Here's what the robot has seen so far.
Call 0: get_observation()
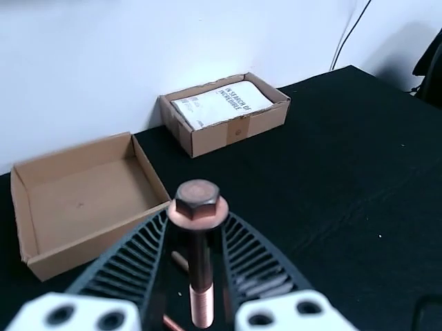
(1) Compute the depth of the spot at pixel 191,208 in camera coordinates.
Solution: 11.1cm.
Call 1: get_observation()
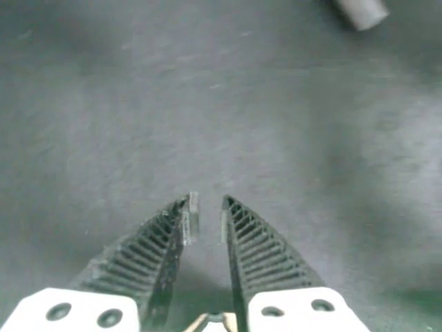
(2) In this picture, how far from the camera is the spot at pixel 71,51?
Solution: 18.9cm.
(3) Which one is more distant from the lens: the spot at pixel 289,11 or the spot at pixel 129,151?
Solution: The spot at pixel 129,151.
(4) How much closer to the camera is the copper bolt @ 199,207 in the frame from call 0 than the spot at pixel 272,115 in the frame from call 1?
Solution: 9.1cm.
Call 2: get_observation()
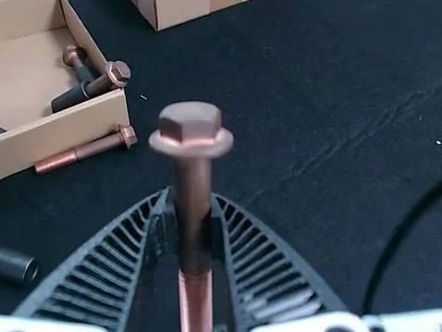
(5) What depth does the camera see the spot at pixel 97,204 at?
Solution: 29.6cm.
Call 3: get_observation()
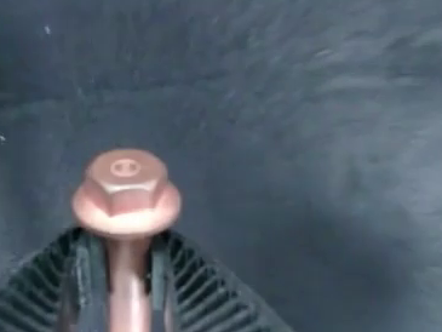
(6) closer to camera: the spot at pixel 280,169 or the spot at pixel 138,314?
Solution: The spot at pixel 138,314.
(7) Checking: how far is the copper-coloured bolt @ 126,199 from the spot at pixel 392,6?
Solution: 10.1cm.
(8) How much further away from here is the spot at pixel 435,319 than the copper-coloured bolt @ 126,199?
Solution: 7.5cm.
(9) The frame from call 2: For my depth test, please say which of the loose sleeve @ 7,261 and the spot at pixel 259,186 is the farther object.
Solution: The spot at pixel 259,186.
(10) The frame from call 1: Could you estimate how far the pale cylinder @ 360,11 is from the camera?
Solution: 17.1cm.
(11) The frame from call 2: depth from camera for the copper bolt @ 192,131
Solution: 11.1cm.
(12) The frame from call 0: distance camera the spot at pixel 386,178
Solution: 45.5cm.
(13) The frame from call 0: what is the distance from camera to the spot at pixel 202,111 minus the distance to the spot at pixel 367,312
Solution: 17.5cm.
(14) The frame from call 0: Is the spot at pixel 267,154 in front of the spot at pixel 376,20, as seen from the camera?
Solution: Yes.
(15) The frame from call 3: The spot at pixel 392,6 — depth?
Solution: 16.5cm.
